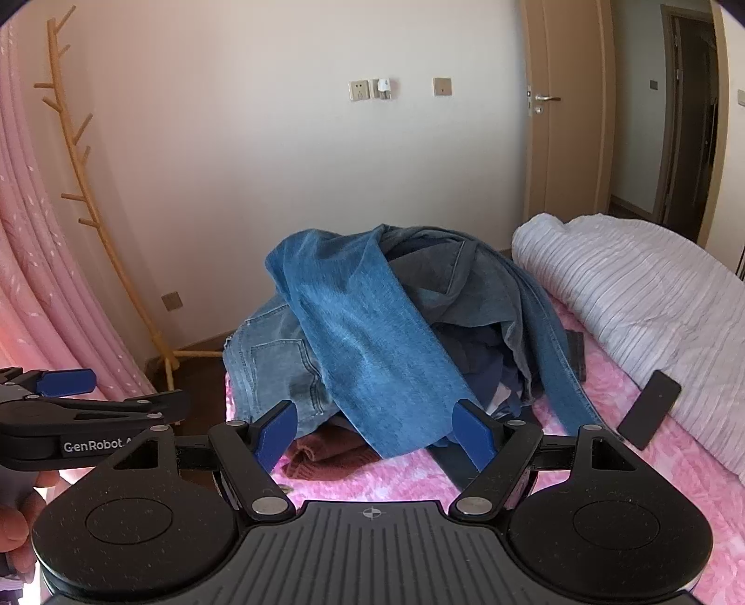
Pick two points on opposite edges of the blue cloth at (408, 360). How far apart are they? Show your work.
Actual size: about 35.6 cm
Endpoints: (390, 226), (421, 447)
Size in pixels = sqrt((421 - 390)^2 + (447 - 226)^2) = 223 px
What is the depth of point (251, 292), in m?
1.631
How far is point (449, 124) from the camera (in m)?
1.423
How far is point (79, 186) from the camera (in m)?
0.896
